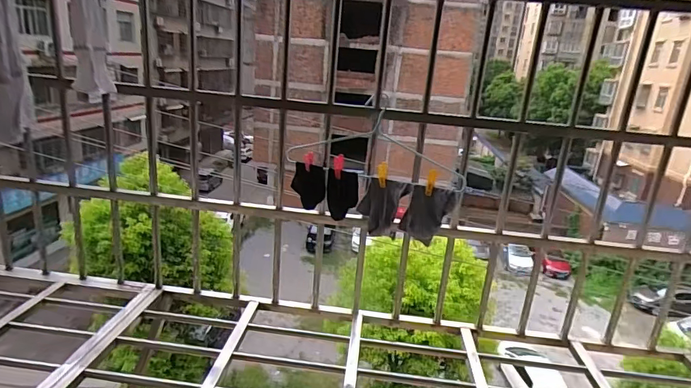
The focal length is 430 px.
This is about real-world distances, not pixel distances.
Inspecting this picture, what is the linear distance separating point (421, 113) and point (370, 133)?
4.89 inches

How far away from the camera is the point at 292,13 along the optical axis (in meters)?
1.07

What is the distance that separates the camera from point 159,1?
3.267 feet

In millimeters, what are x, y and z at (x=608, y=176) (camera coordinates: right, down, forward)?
(601, -40, 985)

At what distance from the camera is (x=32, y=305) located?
1039 millimetres

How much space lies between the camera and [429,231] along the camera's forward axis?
901mm

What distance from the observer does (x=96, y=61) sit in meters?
0.83

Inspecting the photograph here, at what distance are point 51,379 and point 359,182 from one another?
0.70 metres

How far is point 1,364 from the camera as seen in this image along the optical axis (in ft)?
3.38

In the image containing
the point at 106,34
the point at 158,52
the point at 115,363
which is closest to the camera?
the point at 106,34

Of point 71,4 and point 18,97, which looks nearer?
point 18,97

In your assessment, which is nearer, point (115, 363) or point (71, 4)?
point (71, 4)

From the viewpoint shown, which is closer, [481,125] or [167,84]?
[481,125]

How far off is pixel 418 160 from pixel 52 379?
85.4 cm

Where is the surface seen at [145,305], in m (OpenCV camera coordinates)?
(-0.495, 0.275, 1.063)

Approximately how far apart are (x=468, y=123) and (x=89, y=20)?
0.79m

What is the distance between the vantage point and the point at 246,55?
40.91 inches

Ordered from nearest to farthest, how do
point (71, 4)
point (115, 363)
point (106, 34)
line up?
point (71, 4) < point (106, 34) < point (115, 363)

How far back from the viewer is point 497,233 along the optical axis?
1.02 meters

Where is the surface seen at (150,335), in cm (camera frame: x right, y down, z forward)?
(-47.6, 34.6, 105.2)

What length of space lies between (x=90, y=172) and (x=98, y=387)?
0.94m

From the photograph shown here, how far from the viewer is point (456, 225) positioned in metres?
1.02

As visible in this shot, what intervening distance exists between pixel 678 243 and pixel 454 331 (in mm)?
559
